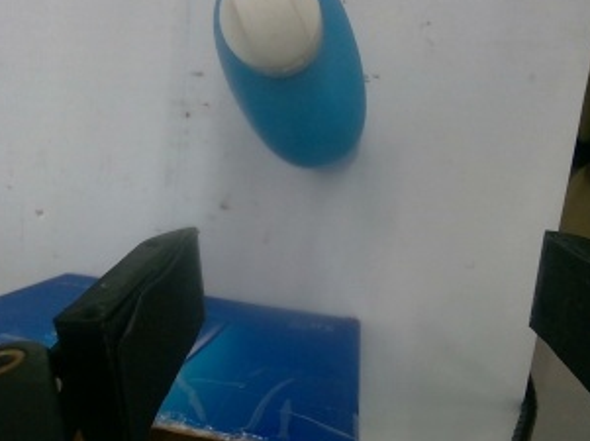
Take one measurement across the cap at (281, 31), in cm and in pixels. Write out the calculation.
Real size ≈ 3.2 cm
Opposite edges: (222, 31), (320, 31)
Size in the image = 320 − 222 = 98 px
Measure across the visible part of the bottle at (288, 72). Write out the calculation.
Real size ≈ 5.3 cm
Opposite edges: (230, 87), (359, 55)
Size in the image = √((359 − 230)² + (87 − 55)²) = 133 px
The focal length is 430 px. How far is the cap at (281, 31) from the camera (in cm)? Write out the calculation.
Distance from the camera = focal length × real size ÷ size in the image = 430 × 3.2 ÷ 98 = 14.0 cm
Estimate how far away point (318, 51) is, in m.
0.143
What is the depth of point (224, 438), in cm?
18.0
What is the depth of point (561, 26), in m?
0.304
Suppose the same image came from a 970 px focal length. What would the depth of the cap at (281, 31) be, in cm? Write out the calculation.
Distance from the camera = focal length × real size ÷ size in the image = 970 × 3.2 ÷ 98 = 31.7 cm
